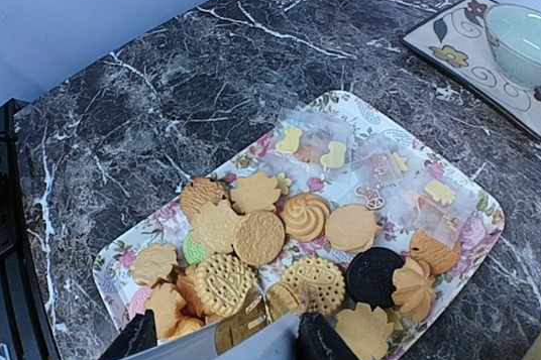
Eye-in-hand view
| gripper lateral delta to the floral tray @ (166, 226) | 58 millimeters to the left |
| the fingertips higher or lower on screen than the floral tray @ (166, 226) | lower |
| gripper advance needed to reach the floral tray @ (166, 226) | 170 millimeters |
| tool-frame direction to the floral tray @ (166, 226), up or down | down |
